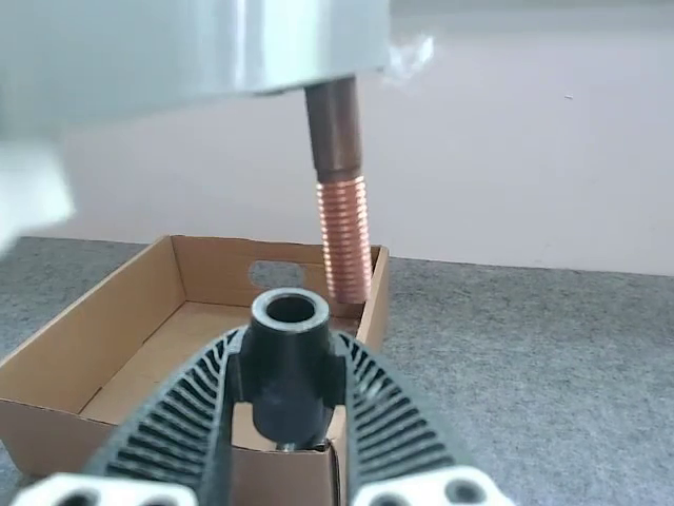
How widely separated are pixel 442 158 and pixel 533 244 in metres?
0.115

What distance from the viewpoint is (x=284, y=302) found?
11.7 cm

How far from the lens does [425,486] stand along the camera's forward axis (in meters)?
0.072

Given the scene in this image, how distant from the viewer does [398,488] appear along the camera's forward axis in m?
0.071

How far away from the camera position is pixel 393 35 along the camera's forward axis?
0.380 metres

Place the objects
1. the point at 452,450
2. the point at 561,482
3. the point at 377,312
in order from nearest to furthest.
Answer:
the point at 452,450, the point at 561,482, the point at 377,312

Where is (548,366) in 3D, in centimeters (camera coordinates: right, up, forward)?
(13.8, -7.7, 32.5)

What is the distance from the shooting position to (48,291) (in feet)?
1.500

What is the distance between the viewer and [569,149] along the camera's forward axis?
15.34 inches

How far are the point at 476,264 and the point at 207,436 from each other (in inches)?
15.77

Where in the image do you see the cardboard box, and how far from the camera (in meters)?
(126, 336), 0.342 meters

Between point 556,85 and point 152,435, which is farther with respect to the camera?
point 556,85

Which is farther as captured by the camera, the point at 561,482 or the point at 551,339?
the point at 551,339

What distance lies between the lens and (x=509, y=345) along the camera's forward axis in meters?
0.346

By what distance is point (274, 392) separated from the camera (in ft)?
0.364

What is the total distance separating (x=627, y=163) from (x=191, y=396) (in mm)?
399

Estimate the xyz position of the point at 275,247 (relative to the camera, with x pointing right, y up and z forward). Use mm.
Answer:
(-58, 5, 391)

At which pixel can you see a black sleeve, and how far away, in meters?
(289, 358), 0.107 meters

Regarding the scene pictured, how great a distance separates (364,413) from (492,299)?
1.079 ft
